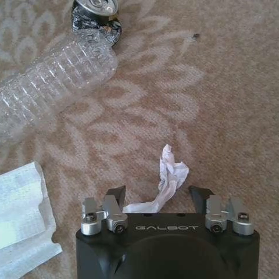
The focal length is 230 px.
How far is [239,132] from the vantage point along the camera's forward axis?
0.234 metres

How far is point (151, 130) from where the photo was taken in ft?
0.835

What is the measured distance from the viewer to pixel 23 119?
25.9cm

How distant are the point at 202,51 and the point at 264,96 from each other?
0.093 meters

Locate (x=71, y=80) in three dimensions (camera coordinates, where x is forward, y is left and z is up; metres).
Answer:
(0.263, 0.078, 0.068)

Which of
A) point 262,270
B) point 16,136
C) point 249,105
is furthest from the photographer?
point 16,136

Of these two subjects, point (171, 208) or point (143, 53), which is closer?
point (171, 208)

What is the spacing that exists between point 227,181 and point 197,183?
0.097 ft

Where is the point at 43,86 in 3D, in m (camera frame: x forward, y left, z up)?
(0.253, 0.105, 0.058)

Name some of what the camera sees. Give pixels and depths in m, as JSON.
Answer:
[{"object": "bottle", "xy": [40, 93], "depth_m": 0.255}, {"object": "crumpled white scrap", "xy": [169, 174], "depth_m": 0.225}]

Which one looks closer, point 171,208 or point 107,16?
point 171,208

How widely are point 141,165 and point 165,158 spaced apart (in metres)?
0.030

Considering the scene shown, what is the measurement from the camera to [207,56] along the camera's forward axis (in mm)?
274

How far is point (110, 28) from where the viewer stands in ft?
0.969

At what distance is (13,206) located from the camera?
245mm

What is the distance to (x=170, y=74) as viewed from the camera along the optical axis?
0.276 m

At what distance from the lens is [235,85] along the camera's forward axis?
253 millimetres

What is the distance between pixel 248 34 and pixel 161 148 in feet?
0.590
